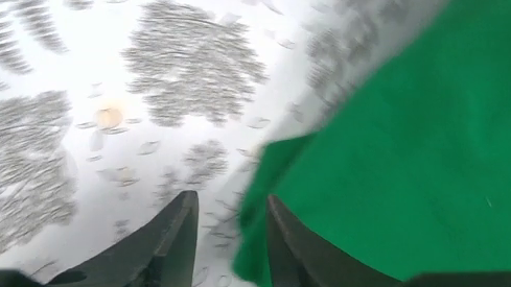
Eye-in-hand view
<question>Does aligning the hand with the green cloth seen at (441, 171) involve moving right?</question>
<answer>yes</answer>
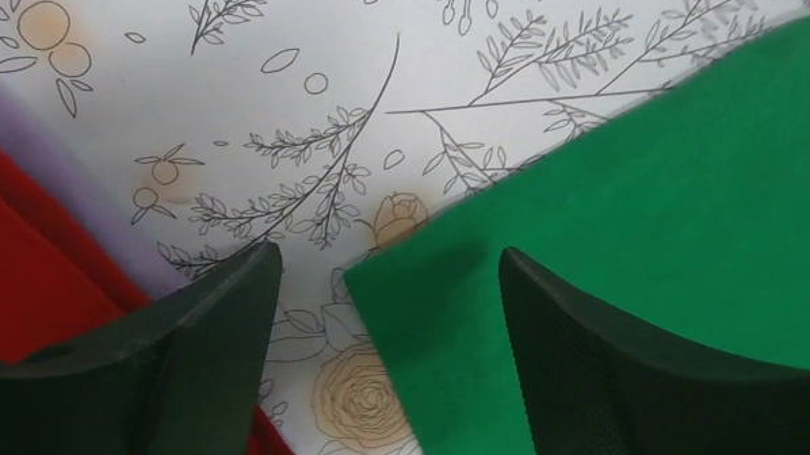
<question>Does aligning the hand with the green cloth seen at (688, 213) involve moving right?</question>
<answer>yes</answer>
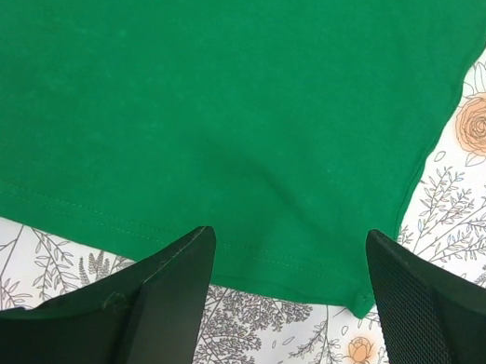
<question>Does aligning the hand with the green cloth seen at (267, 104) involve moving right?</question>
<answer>no</answer>
